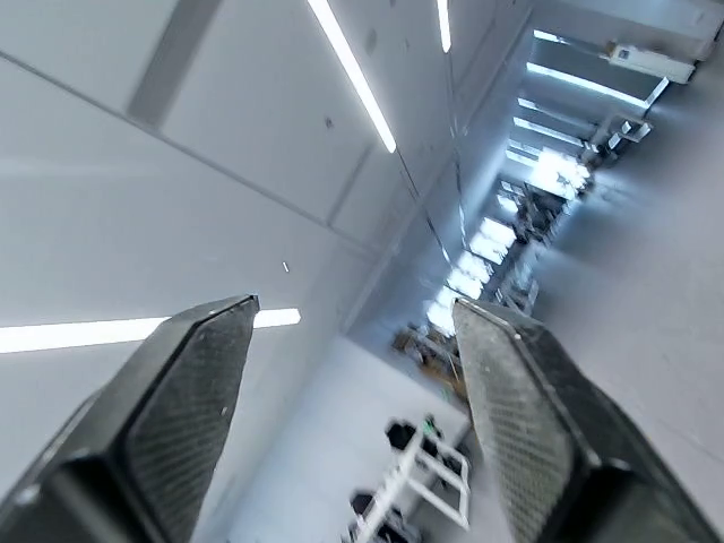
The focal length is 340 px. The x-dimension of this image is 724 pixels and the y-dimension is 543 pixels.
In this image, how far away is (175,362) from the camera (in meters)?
0.062

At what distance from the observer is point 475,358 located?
0.277 feet

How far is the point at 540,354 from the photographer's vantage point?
6.4 cm

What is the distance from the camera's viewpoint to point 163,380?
0.059 m

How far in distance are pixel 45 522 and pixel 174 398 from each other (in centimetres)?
2.2

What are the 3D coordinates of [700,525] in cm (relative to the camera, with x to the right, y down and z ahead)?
(4.4, 3.0, 4.3)

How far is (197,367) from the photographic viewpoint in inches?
2.69

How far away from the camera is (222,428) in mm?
81

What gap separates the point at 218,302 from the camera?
8.6 centimetres

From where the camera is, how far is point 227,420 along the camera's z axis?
3.31 inches

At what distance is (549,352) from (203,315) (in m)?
0.070

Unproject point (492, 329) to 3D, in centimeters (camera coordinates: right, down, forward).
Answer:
(2.8, 0.9, 7.4)

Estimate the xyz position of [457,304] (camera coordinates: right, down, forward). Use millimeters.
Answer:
(27, 4, 95)

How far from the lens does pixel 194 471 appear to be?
2.64 inches
